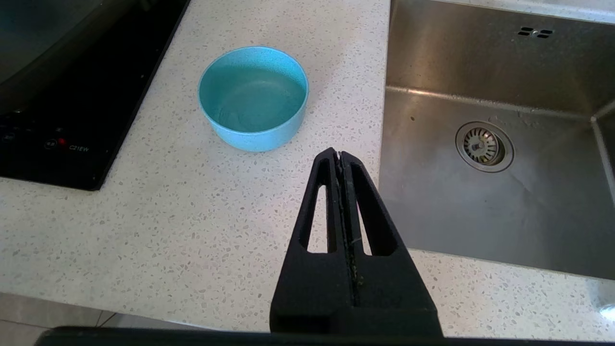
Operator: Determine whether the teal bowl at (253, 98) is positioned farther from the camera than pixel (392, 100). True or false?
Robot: false
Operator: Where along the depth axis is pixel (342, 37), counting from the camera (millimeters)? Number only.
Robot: 397
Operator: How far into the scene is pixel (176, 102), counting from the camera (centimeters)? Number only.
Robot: 35.9
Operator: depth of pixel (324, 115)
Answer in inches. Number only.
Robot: 13.6
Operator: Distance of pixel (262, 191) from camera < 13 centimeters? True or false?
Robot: false
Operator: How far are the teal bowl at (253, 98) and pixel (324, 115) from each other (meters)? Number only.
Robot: 0.080
